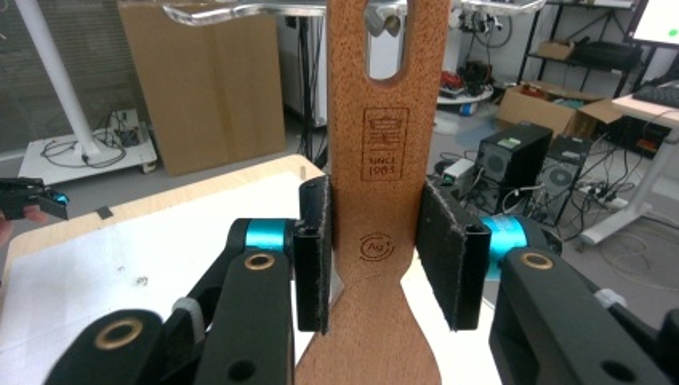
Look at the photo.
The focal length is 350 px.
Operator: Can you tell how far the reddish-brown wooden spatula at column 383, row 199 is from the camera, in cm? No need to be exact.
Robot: 9 cm
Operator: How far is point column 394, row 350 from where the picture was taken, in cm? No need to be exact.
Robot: 11 cm
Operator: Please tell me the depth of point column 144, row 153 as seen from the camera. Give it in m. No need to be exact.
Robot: 2.06 m
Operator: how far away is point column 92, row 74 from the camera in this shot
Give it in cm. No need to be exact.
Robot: 222 cm
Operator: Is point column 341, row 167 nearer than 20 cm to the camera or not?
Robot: Yep
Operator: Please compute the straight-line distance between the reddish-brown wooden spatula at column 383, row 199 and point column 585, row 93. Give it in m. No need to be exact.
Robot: 3.12 m
